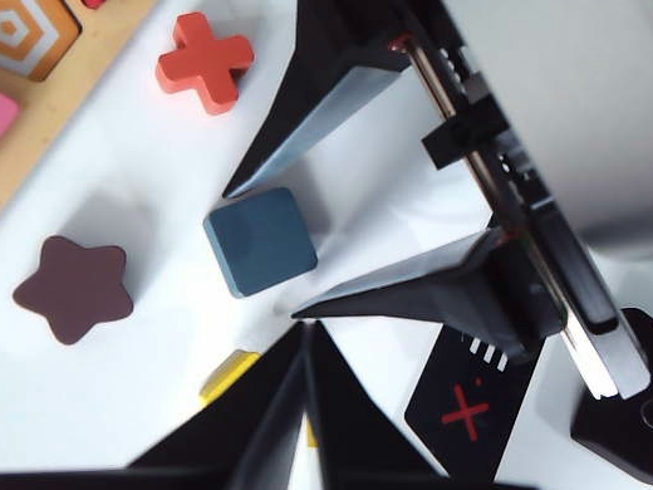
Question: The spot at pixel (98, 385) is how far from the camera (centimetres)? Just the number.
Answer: 20.0

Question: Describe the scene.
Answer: Black gripper fingers reach over a white surface with several colourful shaped blocks on it. Part of a light wooden tray or board shows in the top left corner. A dark item with a red X mark lies toward the bottom right.

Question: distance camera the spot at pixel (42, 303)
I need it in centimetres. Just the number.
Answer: 19.3

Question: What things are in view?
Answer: Shaped blocks, black gripper fingers, wooden tray or board, dark item with red X

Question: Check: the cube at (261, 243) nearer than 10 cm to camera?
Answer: no

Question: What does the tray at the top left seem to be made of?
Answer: It seems to be made of light-coloured wood.

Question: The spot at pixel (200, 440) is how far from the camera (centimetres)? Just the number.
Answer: 7.3

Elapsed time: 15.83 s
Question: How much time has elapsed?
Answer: The elapsed time is 15.83 s.

